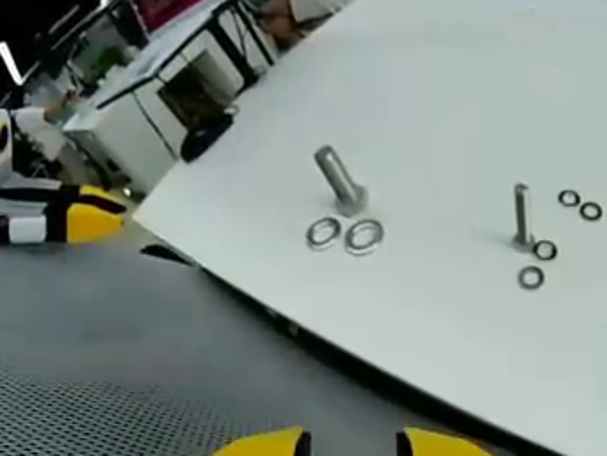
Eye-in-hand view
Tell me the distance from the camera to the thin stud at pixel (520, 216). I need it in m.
Approximately 0.223 meters
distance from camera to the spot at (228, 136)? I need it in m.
Approximately 0.619 meters
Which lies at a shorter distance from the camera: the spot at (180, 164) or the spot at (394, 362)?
The spot at (394, 362)
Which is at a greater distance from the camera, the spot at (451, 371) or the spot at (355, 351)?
The spot at (355, 351)
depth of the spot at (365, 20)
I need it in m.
Approximately 0.705 meters
